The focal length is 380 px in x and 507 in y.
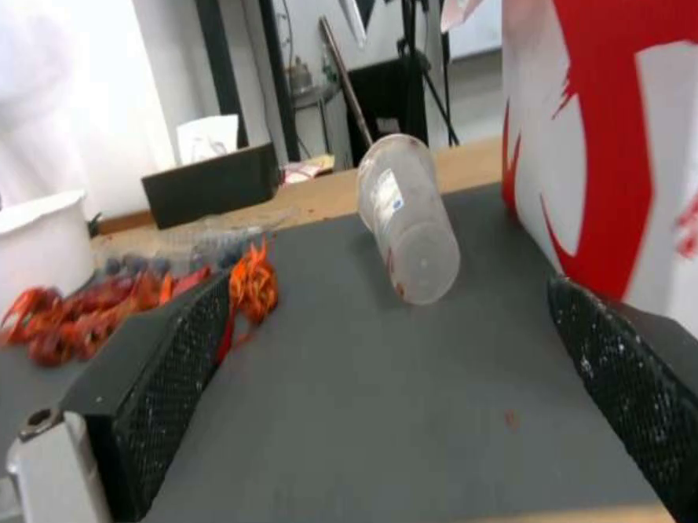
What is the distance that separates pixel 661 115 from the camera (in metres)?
0.152

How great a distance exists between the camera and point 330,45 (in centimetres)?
247.6

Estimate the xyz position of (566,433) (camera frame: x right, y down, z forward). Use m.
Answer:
(0.112, 0.066, 0.190)

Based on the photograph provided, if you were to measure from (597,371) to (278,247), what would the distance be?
1.452 feet

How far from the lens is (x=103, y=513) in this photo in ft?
0.208

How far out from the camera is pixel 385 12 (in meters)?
2.488

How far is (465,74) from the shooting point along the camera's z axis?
8.194 feet

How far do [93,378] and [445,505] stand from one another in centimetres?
15.5

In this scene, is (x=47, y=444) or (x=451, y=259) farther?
(x=451, y=259)

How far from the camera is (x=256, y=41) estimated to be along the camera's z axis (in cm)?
119.2

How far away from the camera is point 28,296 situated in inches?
17.43

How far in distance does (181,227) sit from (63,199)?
7.06 inches

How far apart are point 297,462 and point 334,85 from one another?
2.196m

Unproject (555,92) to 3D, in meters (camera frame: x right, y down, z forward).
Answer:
(0.129, -0.079, 0.232)

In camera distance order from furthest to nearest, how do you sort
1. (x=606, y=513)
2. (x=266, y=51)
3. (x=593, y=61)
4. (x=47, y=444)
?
(x=266, y=51)
(x=593, y=61)
(x=606, y=513)
(x=47, y=444)

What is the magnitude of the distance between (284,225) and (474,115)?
233.4 centimetres

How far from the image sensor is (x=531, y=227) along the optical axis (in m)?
0.312

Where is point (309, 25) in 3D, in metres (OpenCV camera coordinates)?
(-0.263, -1.196, 2.553)

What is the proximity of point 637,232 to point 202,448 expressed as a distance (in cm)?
26.7

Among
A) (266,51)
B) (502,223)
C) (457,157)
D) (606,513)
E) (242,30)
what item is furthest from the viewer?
(266,51)

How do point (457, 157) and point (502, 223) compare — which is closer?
point (502, 223)

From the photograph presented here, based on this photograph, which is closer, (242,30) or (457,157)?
(457,157)

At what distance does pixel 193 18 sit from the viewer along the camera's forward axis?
2.954 ft
